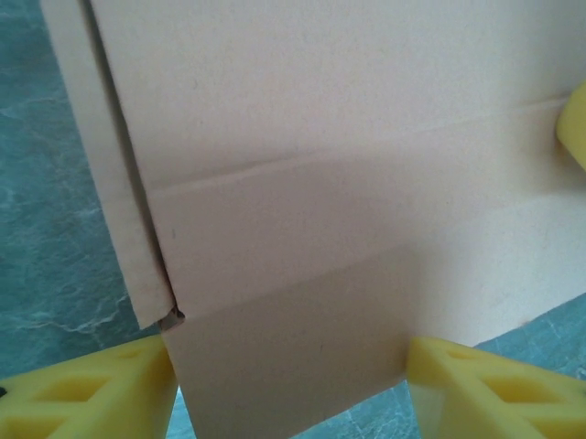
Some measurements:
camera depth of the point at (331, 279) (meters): 0.082
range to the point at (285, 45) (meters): 0.068
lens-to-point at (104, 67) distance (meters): 0.060
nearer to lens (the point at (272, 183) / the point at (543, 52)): point at (272, 183)
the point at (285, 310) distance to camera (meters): 0.079
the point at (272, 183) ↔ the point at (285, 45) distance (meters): 0.026
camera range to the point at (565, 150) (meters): 0.104
